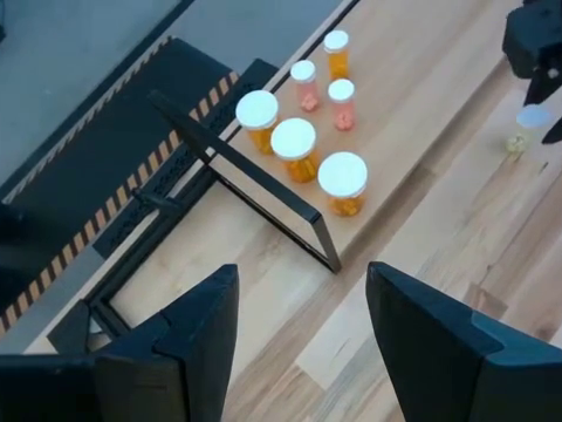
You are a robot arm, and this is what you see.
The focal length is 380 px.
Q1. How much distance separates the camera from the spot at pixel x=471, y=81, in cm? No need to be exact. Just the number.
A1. 44

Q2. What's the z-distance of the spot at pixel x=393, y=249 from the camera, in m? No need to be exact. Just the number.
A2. 0.43

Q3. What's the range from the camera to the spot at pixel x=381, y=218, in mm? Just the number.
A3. 447

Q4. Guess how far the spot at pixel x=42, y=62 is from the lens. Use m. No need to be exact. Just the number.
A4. 1.97

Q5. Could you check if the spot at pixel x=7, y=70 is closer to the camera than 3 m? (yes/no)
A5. yes

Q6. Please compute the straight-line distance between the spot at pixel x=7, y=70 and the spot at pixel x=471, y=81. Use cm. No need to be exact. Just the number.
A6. 240

